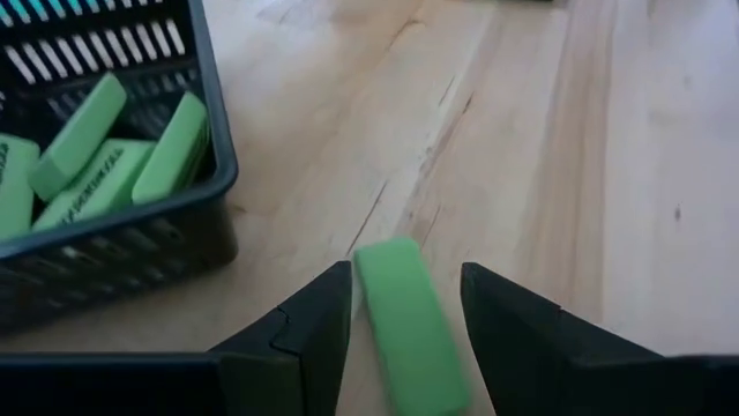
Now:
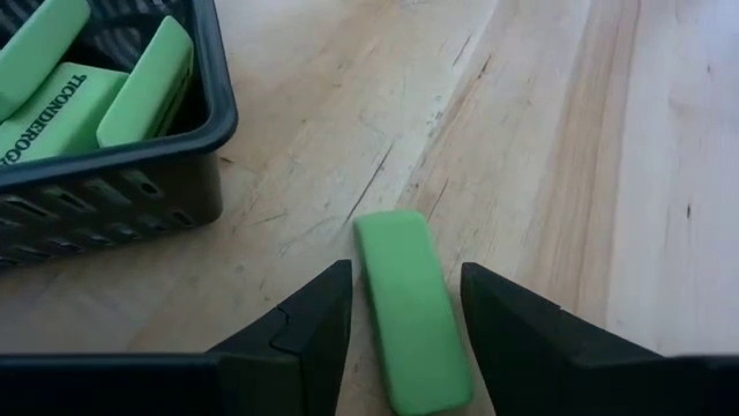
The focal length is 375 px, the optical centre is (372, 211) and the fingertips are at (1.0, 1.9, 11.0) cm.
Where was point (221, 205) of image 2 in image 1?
[236, 246]
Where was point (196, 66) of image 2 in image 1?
[210, 130]
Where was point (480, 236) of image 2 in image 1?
[473, 255]
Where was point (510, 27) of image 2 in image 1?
[490, 67]
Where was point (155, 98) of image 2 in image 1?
[178, 161]
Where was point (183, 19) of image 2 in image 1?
[199, 92]
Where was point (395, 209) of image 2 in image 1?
[392, 238]
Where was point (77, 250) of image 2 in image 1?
[118, 294]
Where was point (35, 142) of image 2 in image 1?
[84, 207]
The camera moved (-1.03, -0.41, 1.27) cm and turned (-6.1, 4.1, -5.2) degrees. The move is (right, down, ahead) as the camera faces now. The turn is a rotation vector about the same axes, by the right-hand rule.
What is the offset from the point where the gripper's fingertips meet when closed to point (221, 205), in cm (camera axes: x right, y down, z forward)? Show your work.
Same point in image 1: (236, 246)
Lens distortion: small
Corrected for the turn = (236, 246) rotated by (6.1, -4.1, 5.2) degrees = (204, 192)
Shift in x = 204 − 221 = -17 px
Pixels from centre = 204 − 372 = -168 px
Depth = (focal length × move right − pixels from centre × move ahead) ÷ shift = (375 × (-1.03) − (-168) × 1.27) ÷ (-17) = (-386.25 − (-213.36)) ÷ (-17) = -172.89 ÷ (-17) = 10.2 cm
Right of the camera = (x − centre x) × depth ÷ focal length = (221 − 372) × 10.2 ÷ 375 = -4.1 cm
Down from the camera = (y − centre y) × depth ÷ focal length = (205 − 211) × 10.2 ÷ 375 = -0.2 cm
Offset = (right, down, depth) − fingertips = (-4.1, -0.2, 10.2) − (1.0, 1.9, 11.0) = (-5.1, -2.1, -0.8) cm
If I closed now, would that point be between the fingertips? no
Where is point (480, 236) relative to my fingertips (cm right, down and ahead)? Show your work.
Same point in image 1: (473, 255)
Lens distortion: small
Corrected for the turn = (473, 255) rotated by (6.1, -4.1, 5.2) degrees = (442, 222)
Shift in x = 442 − 480 = -38 px
Pixels from centre = 442 − 372 = 70 px
Depth = (focal length × move right − pixels from centre × move ahead) ÷ shift = (375 × (-1.03) − 70 × 1.27) ÷ (-38) = (-386.25 − 88.9) ÷ (-38) = -475.15 ÷ (-38) = 12.5 cm
Right of the camera = (x − centre x) × depth ÷ focal length = (480 − 372) × 12.5 ÷ 375 = 3.6 cm
Down from the camera = (y − centre y) × depth ÷ focal length = (236 − 211) × 12.5 ÷ 375 = 0.8 cm
Offset = (right, down, depth) − fingertips = (3.6, 0.8, 12.5) − (1.0, 1.9, 11.0) = (2.6, -1.1, 1.5) cm
If I closed now, would that point be between the fingertips? no
